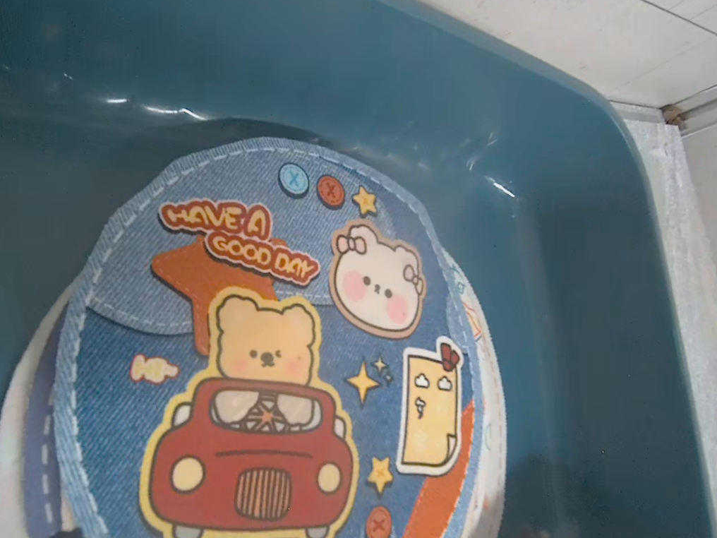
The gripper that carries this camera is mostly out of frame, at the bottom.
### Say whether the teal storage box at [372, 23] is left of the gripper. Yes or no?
no

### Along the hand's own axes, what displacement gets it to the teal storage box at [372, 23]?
right by 0.024 metres, up by 0.084 metres, forward by 0.119 metres

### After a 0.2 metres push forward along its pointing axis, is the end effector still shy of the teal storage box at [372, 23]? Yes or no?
no

